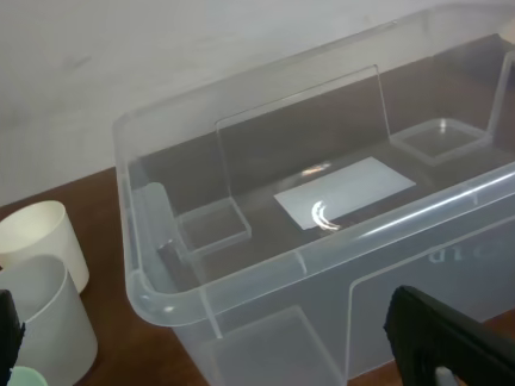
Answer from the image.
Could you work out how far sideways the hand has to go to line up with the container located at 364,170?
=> 17.1 centimeters right
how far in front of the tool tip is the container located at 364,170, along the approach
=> 31.0 centimeters
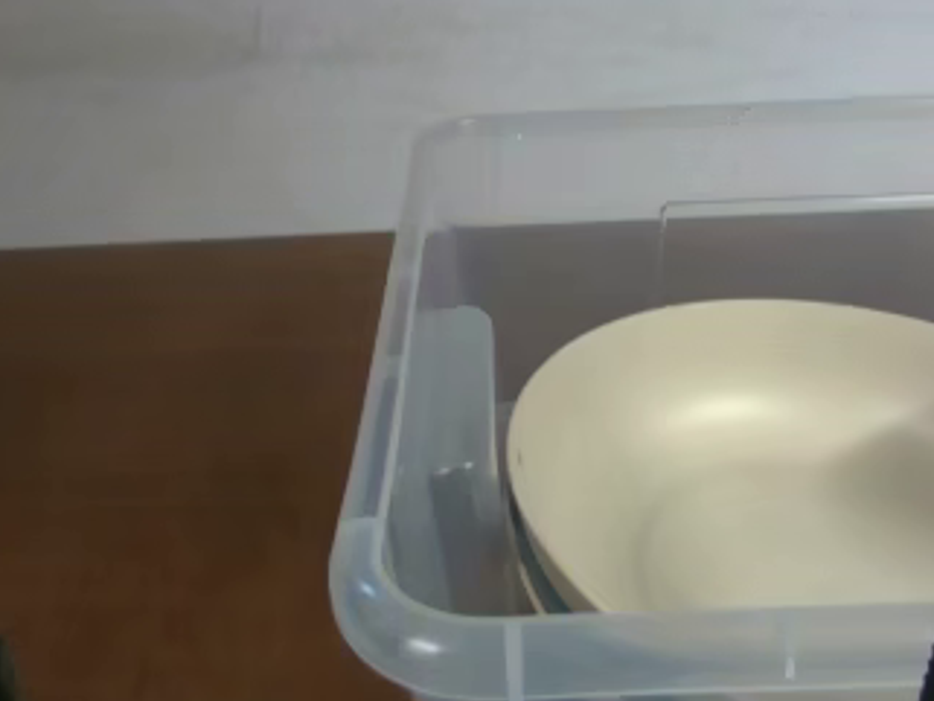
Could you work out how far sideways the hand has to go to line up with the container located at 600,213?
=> 4.9 centimeters right
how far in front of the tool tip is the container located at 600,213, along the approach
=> 30.6 centimeters
